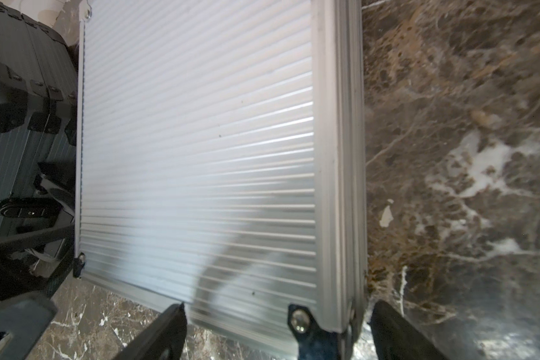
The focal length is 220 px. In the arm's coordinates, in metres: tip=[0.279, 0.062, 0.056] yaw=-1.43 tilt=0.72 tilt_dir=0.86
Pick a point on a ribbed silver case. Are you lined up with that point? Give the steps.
Ribbed silver case: at (220, 205)
Spot straight below the gripper: (279, 314)
Offset right in the image ≈ -0.022 m
Offset up in the image ≈ 0.045 m
Image right, in the arm's axes = (cos(yaw), sin(yaw)) = (cos(-1.43), sin(-1.43)) = (0.140, -0.990)
Image up, in the arm's axes = (-sin(yaw), cos(yaw)) = (0.990, 0.140)
Move = offset right × image right + offset up × image up = -0.022 × (0.140, -0.990) + 0.045 × (0.990, 0.140) = (0.041, 0.028) m
New position = tip + move = (0.279, 0.062) + (0.041, 0.028) = (0.320, 0.090) m
Distance to move = √(0.041² + 0.028²) = 0.050 m
Lined up (within 0.02 m)? 0.050 ≥ 0.02, so no
